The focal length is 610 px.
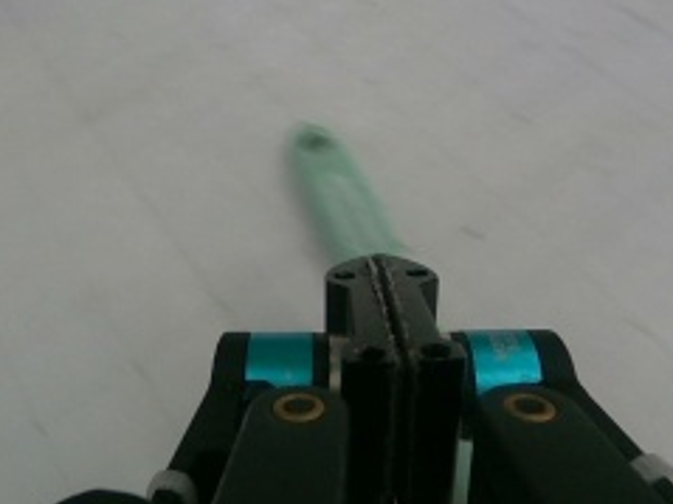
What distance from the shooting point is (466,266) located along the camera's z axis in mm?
143

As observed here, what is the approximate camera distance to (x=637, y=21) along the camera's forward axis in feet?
0.612

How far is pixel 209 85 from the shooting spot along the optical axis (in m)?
0.182

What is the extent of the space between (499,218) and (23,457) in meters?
0.120

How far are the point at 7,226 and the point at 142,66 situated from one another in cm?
6.5

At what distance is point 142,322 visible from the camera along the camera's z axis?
0.140 m

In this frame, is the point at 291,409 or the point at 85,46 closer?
the point at 291,409

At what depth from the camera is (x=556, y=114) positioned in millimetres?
168

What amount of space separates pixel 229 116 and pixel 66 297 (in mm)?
67

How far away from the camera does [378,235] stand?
0.489 feet

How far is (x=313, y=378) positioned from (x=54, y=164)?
12.2 centimetres

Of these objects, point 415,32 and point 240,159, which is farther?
point 415,32

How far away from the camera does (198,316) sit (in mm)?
140

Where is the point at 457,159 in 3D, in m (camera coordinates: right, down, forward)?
(0.031, -0.024, 0.161)

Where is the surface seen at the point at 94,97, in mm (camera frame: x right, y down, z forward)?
(-73, -46, 183)

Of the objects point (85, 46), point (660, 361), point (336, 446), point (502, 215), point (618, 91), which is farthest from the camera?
point (85, 46)

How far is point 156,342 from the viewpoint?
13.7 centimetres

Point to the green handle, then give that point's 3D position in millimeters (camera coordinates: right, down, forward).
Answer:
(339, 201), at (1, -13, 155)
